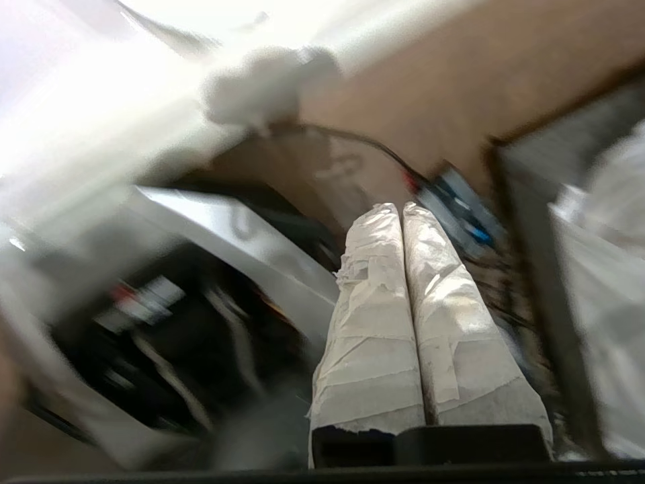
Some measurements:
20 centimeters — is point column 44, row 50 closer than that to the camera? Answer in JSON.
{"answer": false}
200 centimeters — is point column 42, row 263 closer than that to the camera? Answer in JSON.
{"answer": true}
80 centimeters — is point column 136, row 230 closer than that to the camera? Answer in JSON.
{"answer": true}
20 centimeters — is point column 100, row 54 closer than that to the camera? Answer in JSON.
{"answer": false}
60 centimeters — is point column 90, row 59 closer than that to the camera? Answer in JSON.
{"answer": true}
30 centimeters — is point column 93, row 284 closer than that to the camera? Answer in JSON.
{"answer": false}
